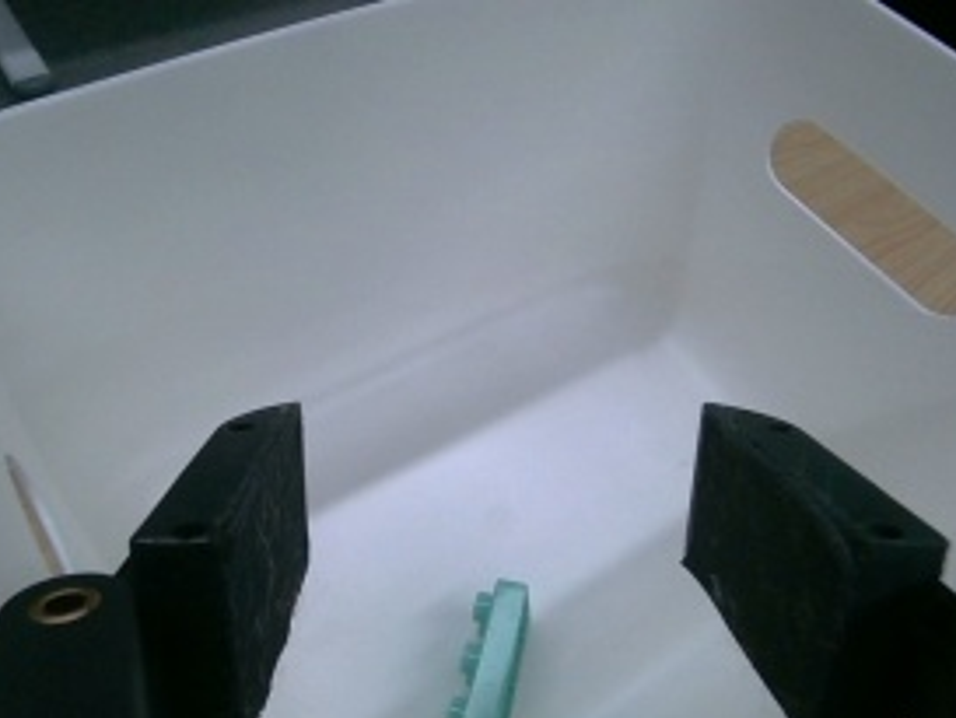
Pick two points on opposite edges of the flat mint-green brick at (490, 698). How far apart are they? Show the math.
Physical size ≈ 1.7 cm
Opposite edges: (458, 691), (513, 703)
Size in the image = √((513 − 458)² + (703 − 691)²) = 56 px
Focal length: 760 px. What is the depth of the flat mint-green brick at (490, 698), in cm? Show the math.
Depth = focal length × physical size ÷ size in the image = 760 × 1.7 ÷ 56 = 23.1 cm
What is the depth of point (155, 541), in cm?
7.0
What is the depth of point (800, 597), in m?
0.079
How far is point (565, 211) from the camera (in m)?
0.296
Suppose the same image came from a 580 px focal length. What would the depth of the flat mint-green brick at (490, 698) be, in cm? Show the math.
Depth = focal length × physical size ÷ size in the image = 580 × 1.7 ÷ 56 = 17.6 cm
